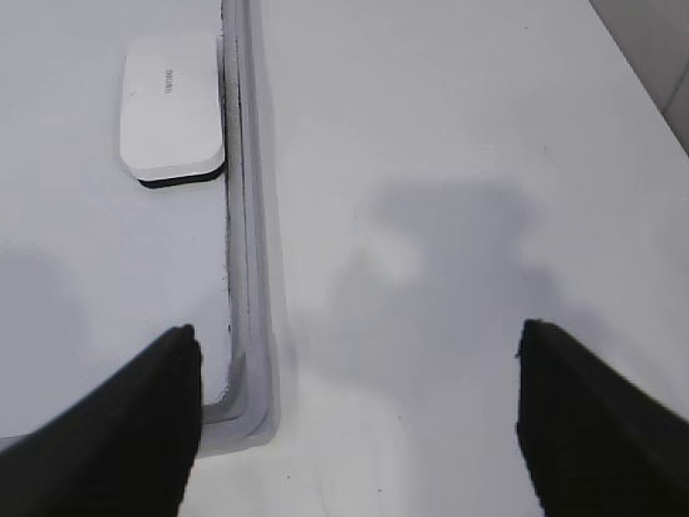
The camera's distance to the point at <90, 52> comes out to 47.4 cm.
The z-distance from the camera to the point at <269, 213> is 38.7 cm.
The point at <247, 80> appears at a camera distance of 45.5 cm.
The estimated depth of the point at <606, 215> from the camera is 37.9 cm.
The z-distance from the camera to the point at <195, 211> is 38.2 cm.
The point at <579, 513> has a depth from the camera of 9.6 cm.
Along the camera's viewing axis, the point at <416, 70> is 46.2 cm out.
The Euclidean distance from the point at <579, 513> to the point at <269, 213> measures 31.1 cm.
